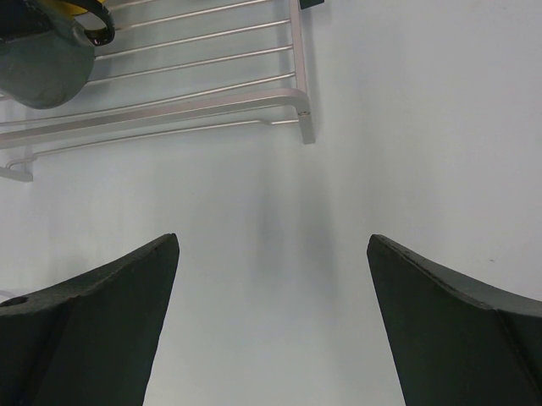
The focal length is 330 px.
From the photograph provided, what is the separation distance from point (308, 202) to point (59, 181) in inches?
10.03

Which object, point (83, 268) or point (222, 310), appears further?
point (83, 268)

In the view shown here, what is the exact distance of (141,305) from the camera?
111mm

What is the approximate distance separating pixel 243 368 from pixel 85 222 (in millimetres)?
206

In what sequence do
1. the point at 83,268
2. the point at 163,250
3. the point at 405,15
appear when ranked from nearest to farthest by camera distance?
the point at 163,250 < the point at 405,15 < the point at 83,268

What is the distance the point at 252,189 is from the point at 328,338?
14.4 cm

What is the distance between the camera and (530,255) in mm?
257

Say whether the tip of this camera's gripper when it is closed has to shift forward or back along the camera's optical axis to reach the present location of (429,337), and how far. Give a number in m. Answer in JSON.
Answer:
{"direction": "back", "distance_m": 0.058}

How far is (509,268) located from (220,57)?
12.24 inches

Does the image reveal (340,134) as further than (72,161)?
No

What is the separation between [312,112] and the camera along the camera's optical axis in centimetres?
29.9

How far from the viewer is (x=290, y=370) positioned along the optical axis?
27.8 cm

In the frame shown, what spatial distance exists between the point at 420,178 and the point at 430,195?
0.02 meters

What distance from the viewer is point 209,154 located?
0.31 meters

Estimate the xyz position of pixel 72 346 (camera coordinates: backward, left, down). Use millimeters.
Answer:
(-73, 45, 32)

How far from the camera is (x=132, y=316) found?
0.10 meters

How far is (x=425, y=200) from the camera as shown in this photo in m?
0.28

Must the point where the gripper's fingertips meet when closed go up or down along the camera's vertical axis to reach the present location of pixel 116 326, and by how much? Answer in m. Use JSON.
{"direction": "down", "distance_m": 0.018}

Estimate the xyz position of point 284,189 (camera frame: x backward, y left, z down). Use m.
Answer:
(-0.295, -0.009, -0.013)

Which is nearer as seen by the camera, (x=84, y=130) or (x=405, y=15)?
(x=84, y=130)

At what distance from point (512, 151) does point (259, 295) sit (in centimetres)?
24.2

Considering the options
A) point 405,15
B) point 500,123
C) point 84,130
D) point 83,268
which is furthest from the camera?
point 83,268

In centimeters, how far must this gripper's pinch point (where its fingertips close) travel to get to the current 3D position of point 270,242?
14.4

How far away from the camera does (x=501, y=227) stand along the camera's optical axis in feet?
0.86

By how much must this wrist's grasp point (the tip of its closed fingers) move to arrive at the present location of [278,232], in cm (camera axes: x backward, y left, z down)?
(-14.3, -0.4, 0.7)

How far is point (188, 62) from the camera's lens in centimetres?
32.5

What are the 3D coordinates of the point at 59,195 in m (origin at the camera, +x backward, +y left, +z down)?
(-0.334, 0.219, -0.009)
